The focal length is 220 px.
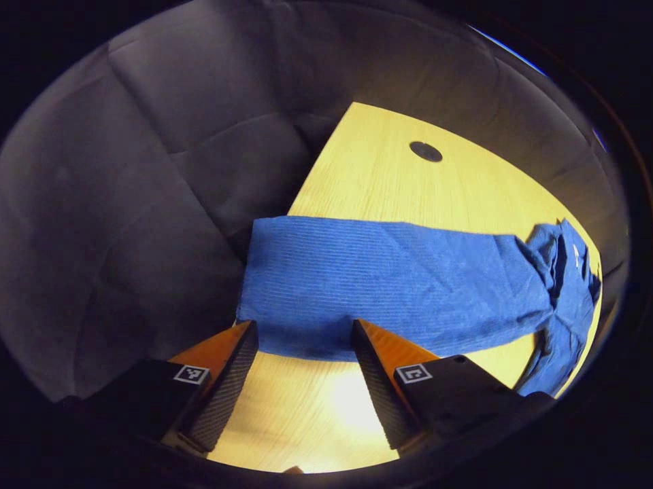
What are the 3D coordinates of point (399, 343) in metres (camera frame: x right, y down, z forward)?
(0.044, 0.064, 0.109)

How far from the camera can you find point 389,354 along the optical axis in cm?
9.9

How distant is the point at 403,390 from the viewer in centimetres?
6.2

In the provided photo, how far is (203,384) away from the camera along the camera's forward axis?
58 millimetres

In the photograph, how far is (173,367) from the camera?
2.48 inches

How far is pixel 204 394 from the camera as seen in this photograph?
0.175 ft

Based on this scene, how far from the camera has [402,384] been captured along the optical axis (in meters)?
0.066

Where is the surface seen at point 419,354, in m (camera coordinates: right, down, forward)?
(0.051, 0.065, 0.095)

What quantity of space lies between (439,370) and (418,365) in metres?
0.011

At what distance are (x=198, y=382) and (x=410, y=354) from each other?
102 millimetres

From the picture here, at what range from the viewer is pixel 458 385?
55 millimetres

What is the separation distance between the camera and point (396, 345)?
0.108 meters

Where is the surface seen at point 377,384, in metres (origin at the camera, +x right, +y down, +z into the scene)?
(0.028, 0.078, 0.085)

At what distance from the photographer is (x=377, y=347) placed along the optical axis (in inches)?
4.26
